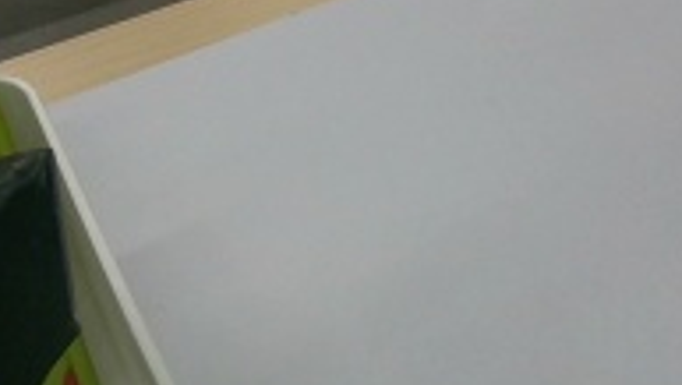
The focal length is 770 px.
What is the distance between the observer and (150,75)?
17.02 inches

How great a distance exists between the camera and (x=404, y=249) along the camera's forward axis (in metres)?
0.326

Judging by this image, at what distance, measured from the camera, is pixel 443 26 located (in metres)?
0.466

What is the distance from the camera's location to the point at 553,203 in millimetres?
344

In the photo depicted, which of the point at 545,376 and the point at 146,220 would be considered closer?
the point at 545,376

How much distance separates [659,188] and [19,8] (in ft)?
5.962

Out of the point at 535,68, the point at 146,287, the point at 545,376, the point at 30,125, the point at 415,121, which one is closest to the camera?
the point at 30,125

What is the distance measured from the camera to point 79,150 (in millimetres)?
385

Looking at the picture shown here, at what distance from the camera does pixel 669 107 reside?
15.60 inches

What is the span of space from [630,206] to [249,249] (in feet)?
0.557

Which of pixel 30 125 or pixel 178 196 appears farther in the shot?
pixel 178 196

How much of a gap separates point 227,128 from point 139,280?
0.104 meters

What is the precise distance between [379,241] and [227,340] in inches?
3.01

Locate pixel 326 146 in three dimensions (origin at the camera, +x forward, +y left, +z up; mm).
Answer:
(379, 6, 23)

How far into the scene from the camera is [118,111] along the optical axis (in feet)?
1.338

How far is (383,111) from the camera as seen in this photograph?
0.400 metres

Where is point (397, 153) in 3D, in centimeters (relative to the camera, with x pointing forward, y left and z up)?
(37.5, -2.8, 1.9)

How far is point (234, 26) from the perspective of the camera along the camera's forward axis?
51.0 cm

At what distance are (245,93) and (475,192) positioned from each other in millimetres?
142

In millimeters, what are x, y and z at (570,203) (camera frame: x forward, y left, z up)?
(343, -104, -5)

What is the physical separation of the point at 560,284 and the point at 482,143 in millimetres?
94

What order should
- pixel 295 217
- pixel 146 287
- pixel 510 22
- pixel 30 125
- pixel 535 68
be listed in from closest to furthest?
pixel 30 125
pixel 146 287
pixel 295 217
pixel 535 68
pixel 510 22

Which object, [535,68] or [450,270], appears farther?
[535,68]
